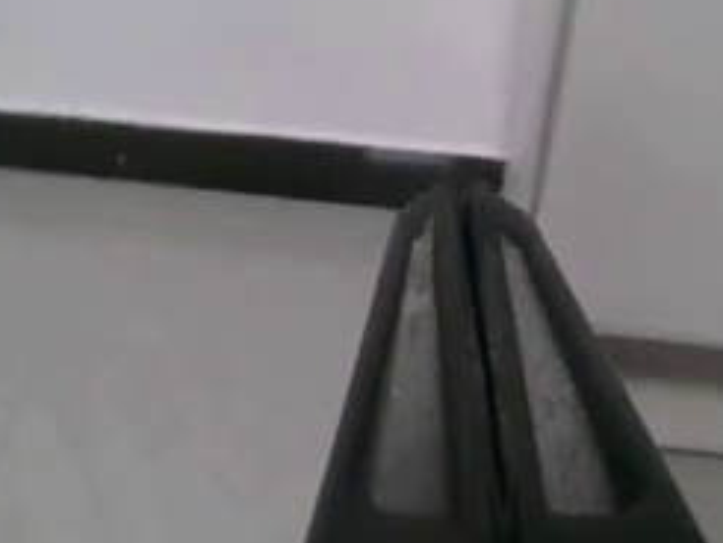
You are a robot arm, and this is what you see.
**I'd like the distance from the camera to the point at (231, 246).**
Approx. 32.5 inches

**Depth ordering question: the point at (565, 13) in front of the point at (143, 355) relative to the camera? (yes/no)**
Yes

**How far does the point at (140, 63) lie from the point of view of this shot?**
Approx. 31.5 inches

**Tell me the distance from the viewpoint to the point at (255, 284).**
Approx. 31.4 inches

